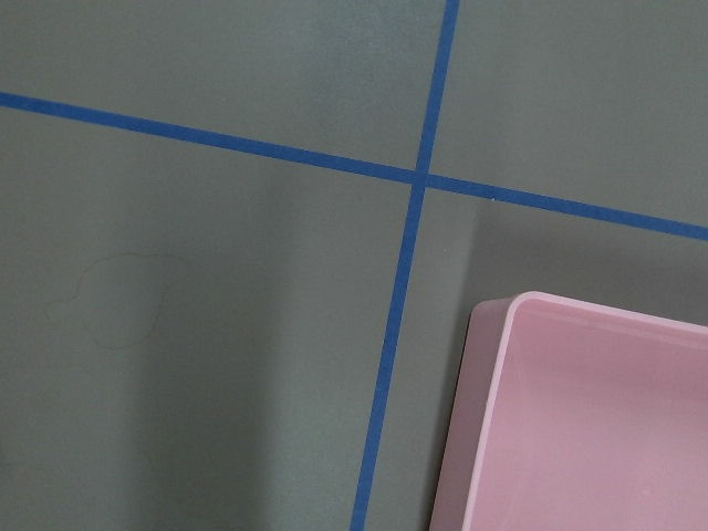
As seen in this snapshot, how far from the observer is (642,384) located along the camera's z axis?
0.381 m

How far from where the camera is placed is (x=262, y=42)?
1.234 ft

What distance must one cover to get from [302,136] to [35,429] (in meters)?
0.285

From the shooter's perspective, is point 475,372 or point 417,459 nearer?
point 475,372

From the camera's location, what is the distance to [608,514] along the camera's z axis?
1.241 feet

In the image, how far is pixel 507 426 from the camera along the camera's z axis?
0.376m

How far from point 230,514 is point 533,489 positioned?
0.728 ft

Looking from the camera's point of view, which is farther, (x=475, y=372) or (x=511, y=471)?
(x=511, y=471)

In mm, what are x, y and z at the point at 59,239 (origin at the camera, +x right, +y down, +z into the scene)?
(-213, -18, 368)

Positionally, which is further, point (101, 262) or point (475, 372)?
point (101, 262)

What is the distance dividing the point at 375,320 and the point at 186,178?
17.2cm

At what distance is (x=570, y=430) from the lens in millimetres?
378

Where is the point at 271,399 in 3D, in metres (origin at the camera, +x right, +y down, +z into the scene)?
(-0.061, 0.099, 0.372)

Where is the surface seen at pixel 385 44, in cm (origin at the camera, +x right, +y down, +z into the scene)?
(2.2, -16.3, 38.0)

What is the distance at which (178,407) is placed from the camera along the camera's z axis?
0.369 m

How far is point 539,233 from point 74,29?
373 millimetres

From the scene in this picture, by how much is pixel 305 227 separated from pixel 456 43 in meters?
0.177

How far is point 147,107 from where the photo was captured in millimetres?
372

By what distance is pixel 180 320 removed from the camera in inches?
14.58

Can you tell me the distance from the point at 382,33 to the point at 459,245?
0.167 metres

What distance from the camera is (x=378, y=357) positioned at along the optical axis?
0.376 meters
